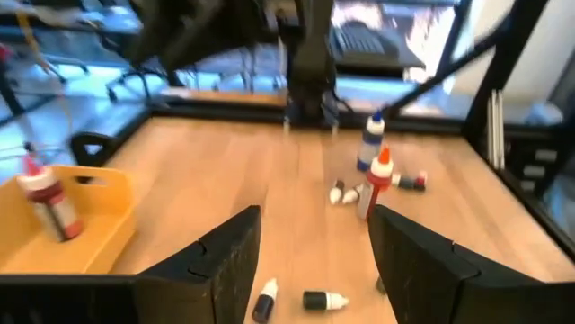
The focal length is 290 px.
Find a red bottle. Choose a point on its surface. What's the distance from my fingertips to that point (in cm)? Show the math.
Where the fingertips would meet: at (316, 215), depth ≈ 11.0 cm
Red bottle: at (378, 176), depth ≈ 38.3 cm
Ahead = object depth - fingertip depth = 38.3 - 11.0 = 27.3 cm
Right of the fingertips ≈ 10.7 cm
Down from the fingertips ≈ -0.3 cm
Total distance = sqrt(ahead^2 + right^2 + down^2) = sqrt(27.3^2 + 10.7^2 + (-0.3)^2) = 29.3 cm
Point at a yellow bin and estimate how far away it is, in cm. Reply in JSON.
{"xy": [32, 255], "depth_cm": 34.5}
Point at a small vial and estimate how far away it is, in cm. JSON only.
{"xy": [266, 300], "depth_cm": 30.2}
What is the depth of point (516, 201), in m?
0.484
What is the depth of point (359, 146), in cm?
60.4
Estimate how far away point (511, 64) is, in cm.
55.1
